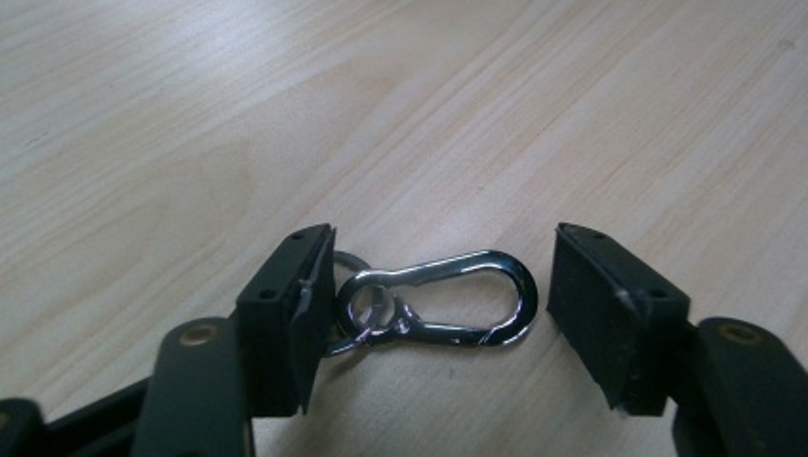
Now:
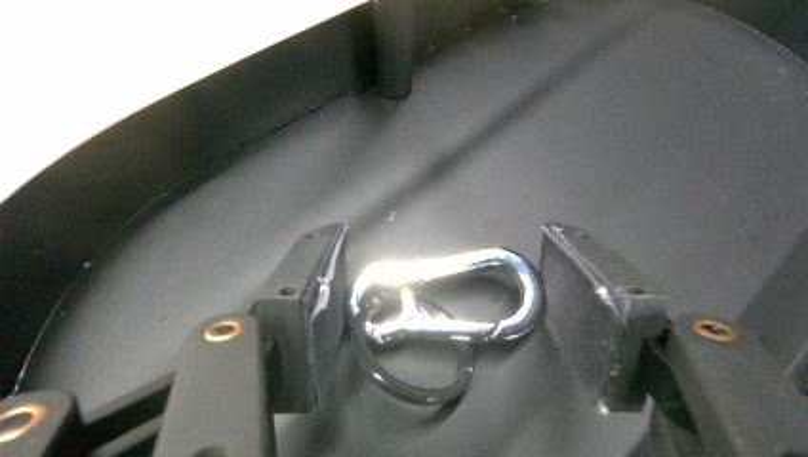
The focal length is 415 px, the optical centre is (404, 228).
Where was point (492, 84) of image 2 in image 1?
out of view
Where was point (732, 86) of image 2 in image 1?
out of view
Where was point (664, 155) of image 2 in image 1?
out of view
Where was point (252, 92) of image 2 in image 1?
out of view
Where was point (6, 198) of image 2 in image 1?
out of view
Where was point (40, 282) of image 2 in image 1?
out of view
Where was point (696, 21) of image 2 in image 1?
out of view
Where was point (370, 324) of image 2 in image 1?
moved
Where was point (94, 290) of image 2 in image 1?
out of view
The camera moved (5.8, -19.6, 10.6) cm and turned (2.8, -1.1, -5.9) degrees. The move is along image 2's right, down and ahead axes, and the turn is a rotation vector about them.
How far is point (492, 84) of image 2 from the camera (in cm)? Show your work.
In image 1: out of view, so can't triangulate
Estimated depth ≈ 15.3 cm
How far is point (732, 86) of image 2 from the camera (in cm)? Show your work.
In image 1: out of view, so can't triangulate
Estimated depth ≈ 15.9 cm
